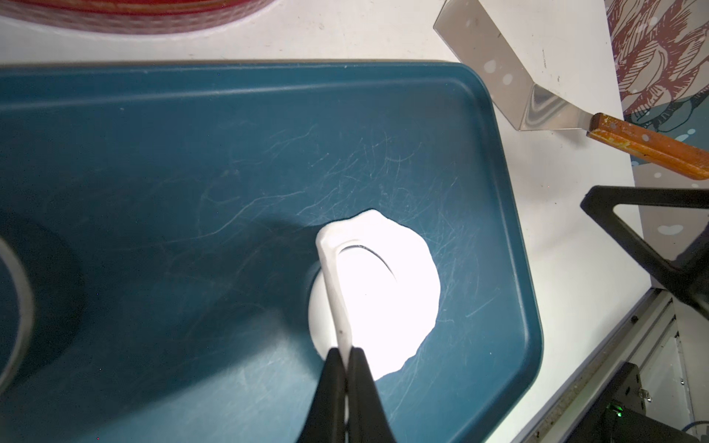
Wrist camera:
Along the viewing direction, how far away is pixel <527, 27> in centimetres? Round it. 28 centimetres or so.
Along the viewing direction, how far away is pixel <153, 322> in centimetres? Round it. 11 centimetres or so.
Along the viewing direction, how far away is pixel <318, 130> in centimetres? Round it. 15 centimetres or so.
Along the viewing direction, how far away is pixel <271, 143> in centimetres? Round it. 14 centimetres or so.
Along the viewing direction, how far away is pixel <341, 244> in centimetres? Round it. 15 centimetres or so.
